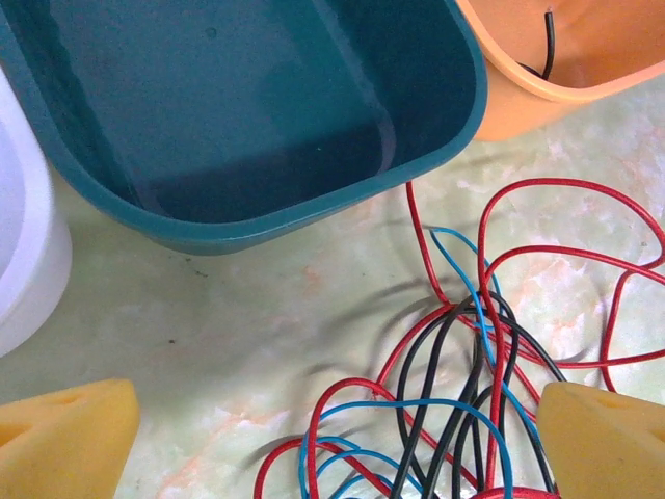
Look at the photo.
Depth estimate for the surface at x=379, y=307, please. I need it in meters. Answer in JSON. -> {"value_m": 0.198}
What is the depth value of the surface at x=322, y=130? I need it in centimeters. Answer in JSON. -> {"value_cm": 20.9}
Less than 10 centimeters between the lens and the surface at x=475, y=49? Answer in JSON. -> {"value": false}
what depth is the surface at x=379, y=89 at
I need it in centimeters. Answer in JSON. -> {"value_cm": 21.8}
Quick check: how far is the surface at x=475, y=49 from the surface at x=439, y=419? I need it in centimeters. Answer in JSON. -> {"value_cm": 16.6}
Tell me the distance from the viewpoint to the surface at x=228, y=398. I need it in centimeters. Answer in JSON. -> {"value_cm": 16.8}
